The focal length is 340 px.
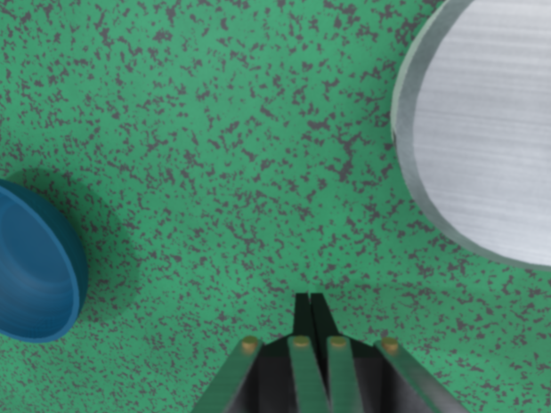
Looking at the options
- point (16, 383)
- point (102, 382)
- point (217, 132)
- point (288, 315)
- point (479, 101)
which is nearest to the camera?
point (479, 101)

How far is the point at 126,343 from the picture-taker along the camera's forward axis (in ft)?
0.659

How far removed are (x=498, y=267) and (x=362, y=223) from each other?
0.173 ft

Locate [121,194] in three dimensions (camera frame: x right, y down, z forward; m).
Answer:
(-0.073, -0.006, 0.163)

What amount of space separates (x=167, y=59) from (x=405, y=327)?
149 millimetres

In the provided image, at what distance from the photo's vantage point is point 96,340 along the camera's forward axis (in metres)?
0.207

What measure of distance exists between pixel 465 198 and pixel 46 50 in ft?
0.556

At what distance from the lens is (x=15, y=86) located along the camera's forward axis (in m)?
0.157

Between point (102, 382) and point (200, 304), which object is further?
point (102, 382)

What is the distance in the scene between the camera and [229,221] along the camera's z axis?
0.503 ft

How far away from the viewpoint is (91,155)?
0.160 metres

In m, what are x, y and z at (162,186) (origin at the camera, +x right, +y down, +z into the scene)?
(-0.051, -0.009, 0.156)

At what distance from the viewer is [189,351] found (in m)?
0.190

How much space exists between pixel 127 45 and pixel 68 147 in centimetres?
5.8

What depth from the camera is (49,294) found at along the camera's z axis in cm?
19.2

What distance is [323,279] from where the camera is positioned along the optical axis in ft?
0.498

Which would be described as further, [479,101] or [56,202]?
[56,202]

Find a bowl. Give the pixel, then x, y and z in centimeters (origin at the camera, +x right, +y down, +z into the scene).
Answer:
(35, 266), at (-13.3, 3.3, 19.1)

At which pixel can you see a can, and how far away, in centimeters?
(487, 125), 8.4 centimeters
